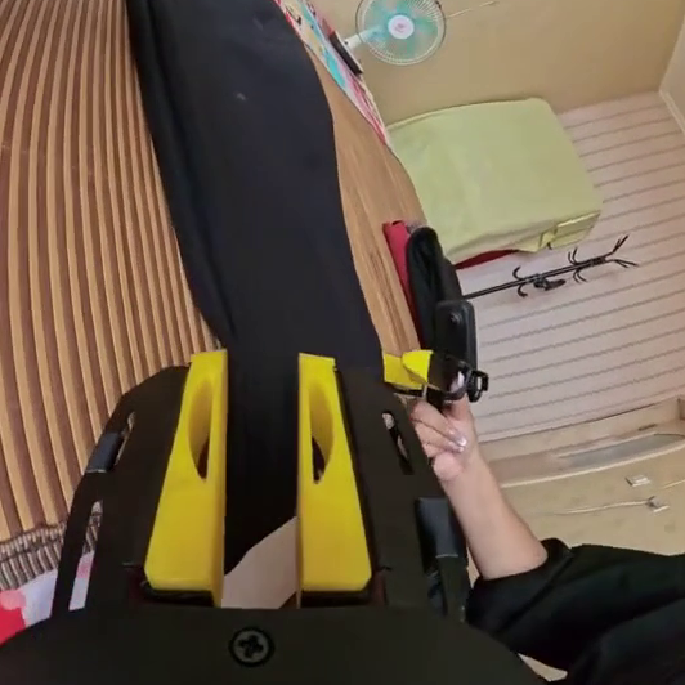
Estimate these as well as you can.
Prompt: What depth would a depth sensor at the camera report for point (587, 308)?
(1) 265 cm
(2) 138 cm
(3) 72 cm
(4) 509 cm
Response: 1

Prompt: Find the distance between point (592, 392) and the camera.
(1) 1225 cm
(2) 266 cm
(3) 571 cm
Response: 2

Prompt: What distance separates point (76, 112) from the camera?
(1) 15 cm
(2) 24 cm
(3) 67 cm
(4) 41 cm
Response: 1

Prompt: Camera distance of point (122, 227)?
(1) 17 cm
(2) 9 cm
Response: 1

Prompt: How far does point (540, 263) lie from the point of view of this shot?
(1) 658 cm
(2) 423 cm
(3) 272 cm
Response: 3

